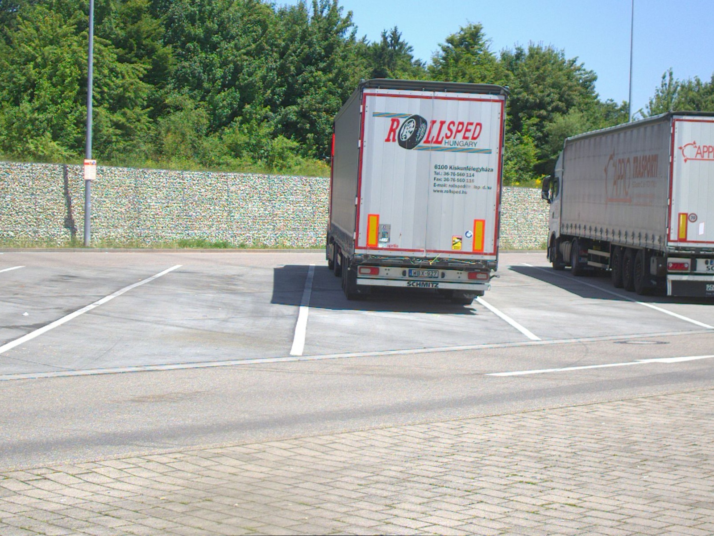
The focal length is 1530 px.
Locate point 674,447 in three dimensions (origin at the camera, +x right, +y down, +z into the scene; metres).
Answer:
(2.08, 1.16, 10.03)

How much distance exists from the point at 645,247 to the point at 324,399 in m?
23.4

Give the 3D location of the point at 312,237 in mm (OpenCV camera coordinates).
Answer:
(-1617, -1082, 55208)

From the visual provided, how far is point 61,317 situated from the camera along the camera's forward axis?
2274 cm

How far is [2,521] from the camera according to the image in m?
7.14

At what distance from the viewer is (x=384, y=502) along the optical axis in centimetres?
790

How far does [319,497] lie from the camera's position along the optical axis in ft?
26.5

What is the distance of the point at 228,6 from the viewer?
57.7 metres

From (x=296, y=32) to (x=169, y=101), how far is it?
6.99 m

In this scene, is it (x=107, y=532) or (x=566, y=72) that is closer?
(x=107, y=532)

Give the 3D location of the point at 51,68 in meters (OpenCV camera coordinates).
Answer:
(-10.34, -6.71, 51.62)

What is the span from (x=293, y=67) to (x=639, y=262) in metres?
25.7

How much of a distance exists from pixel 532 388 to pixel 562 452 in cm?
508

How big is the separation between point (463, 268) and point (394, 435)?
18.5 metres

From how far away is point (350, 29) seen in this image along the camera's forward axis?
6205 centimetres

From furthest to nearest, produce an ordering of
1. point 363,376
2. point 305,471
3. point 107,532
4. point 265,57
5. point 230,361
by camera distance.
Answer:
point 265,57 > point 230,361 > point 363,376 > point 305,471 > point 107,532

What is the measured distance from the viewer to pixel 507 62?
70749 mm

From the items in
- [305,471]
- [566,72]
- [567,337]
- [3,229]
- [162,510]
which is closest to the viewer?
[162,510]

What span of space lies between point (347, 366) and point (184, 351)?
254cm

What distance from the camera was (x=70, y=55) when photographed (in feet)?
169

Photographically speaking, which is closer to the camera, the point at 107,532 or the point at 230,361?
the point at 107,532

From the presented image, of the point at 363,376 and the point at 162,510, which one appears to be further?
the point at 363,376

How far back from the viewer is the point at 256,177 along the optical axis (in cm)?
5371
